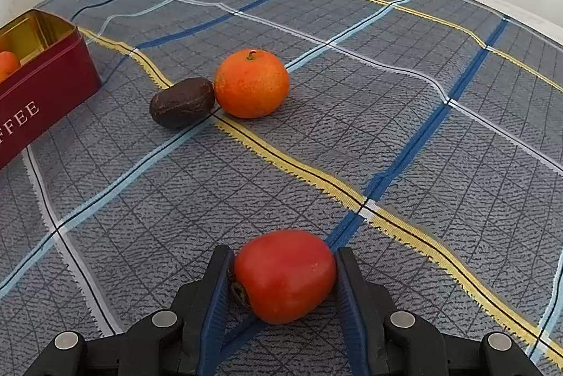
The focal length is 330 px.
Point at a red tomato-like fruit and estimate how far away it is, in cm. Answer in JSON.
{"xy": [287, 271], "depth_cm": 10.1}
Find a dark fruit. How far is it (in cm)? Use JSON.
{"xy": [176, 107], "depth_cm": 16.6}
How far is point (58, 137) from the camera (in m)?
0.191
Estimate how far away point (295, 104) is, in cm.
19.4
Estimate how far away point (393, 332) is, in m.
0.072
